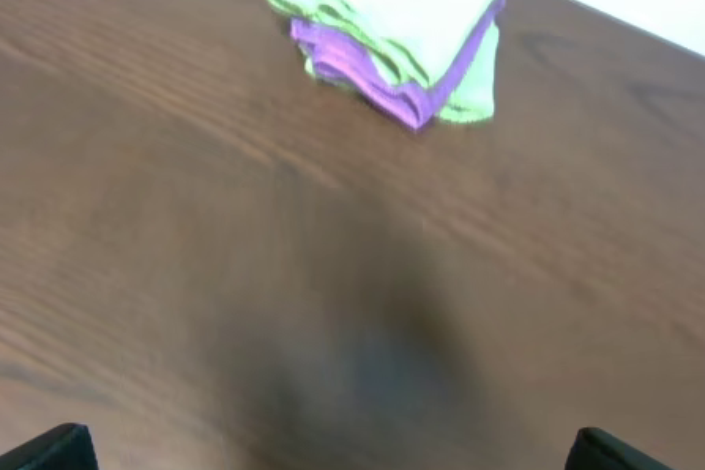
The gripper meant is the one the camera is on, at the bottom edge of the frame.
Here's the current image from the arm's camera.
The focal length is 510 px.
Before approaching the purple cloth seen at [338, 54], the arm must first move 0.9cm right and 5.1cm up.
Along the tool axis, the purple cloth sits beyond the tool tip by 31.2cm.
